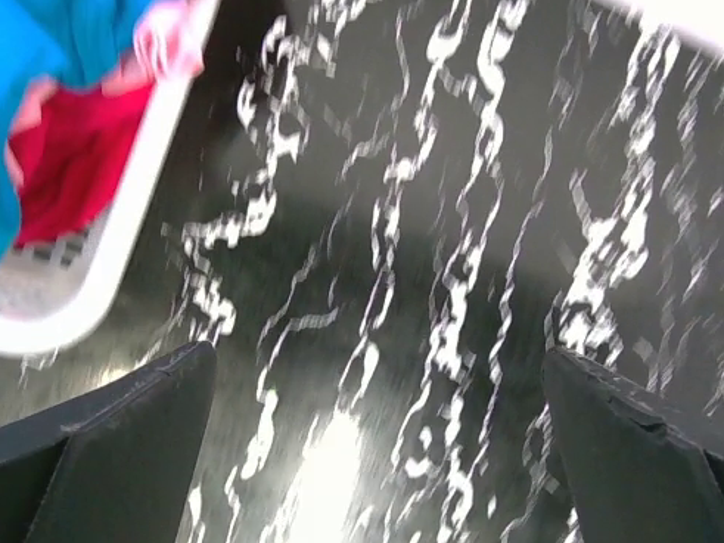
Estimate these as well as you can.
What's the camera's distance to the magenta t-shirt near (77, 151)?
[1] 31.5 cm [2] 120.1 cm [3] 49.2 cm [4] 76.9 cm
1

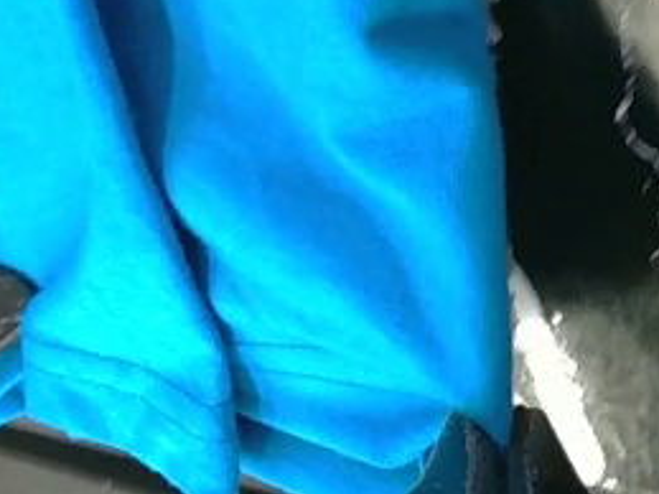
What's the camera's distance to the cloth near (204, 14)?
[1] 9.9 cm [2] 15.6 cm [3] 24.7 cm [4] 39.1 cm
2

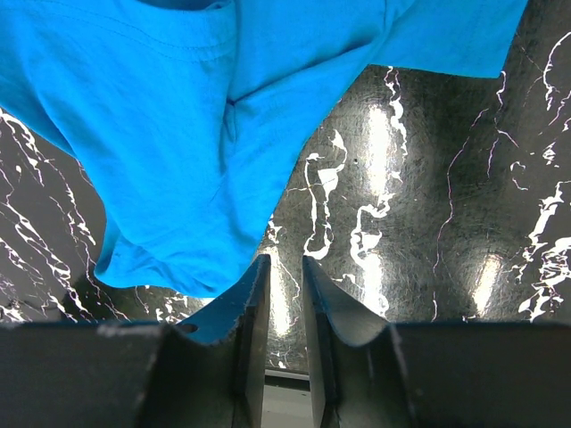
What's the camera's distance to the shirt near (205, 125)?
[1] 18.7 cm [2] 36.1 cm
1

